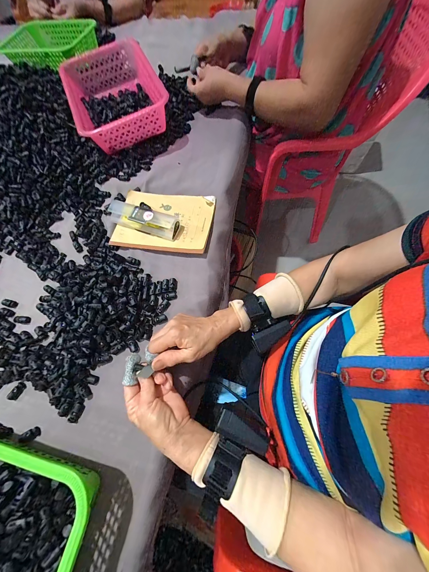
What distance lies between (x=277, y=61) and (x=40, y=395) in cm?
87.6

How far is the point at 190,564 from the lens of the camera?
52.4 cm

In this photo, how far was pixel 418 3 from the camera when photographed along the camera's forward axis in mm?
459

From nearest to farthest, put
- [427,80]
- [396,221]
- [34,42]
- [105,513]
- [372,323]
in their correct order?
[372,323]
[105,513]
[427,80]
[34,42]
[396,221]

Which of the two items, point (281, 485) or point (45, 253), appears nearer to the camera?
point (281, 485)

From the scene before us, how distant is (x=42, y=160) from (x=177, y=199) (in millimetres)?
334

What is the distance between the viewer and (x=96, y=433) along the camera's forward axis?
0.326 meters

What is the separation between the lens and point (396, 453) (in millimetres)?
161

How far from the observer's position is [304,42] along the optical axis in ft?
1.209

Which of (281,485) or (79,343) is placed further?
(79,343)

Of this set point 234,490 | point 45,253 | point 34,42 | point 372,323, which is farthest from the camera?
point 34,42

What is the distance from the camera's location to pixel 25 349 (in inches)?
14.68

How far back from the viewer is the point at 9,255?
1.553 ft

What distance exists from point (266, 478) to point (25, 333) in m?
0.466

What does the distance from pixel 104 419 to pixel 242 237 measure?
0.564 metres

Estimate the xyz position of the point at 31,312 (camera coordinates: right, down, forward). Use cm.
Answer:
(-36.5, 5.3, 41.8)

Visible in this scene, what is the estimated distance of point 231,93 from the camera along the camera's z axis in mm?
526

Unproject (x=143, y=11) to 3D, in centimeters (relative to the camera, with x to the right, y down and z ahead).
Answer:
(-26.5, -101.8, 77.9)

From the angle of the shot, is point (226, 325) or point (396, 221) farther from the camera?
point (396, 221)

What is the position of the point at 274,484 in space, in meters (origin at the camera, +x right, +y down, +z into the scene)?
(0.069, 0.230, 0.243)

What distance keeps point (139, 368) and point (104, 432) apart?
0.122 m

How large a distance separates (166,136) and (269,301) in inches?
19.88

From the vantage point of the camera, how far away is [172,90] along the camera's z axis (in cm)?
55.1
